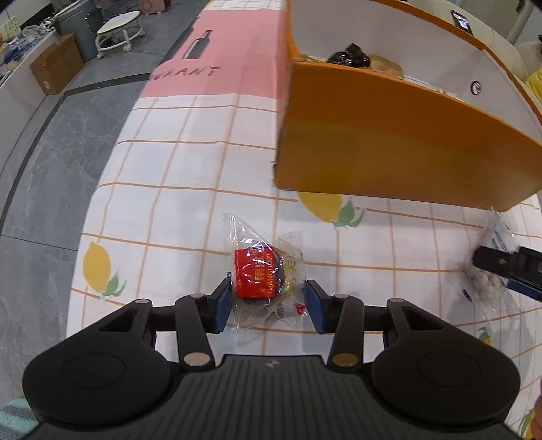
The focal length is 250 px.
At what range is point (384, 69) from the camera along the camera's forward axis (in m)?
0.256

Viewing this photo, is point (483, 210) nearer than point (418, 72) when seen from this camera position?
Yes

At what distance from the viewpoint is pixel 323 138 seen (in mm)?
139

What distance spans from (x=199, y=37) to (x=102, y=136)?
0.643 meters

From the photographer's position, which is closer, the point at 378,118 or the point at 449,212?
the point at 378,118

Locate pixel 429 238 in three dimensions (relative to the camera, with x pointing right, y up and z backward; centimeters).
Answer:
(13.7, -1.0, -19.2)

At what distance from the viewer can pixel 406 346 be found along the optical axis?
2.40 inches

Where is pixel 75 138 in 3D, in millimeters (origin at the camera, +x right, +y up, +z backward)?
(-756, 338, -703)

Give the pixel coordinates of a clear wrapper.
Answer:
[258, 275]

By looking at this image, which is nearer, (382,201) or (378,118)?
(378,118)

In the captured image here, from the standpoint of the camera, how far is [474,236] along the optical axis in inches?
7.75

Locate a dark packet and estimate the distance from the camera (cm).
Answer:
(348,59), 20.6 cm

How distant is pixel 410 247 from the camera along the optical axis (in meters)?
0.188

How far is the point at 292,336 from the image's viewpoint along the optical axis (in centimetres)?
15.9

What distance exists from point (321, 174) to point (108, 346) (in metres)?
0.162

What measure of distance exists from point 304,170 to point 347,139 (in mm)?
42

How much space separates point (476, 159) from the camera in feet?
0.445

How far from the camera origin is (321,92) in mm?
107

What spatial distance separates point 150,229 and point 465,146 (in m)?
0.235

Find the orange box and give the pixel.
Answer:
(389, 135)
